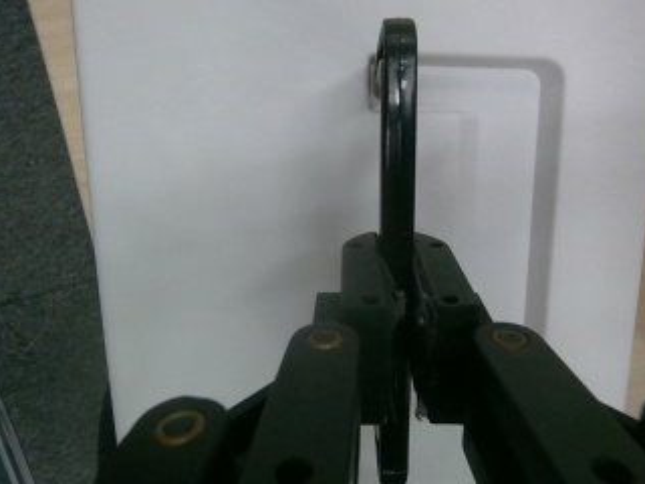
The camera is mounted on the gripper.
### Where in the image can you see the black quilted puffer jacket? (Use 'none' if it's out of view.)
none

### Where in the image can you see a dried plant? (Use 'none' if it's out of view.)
none

### Give the pixel coordinates of the thin black handle. (Use 'none' if it's out of view.)
column 398, row 152

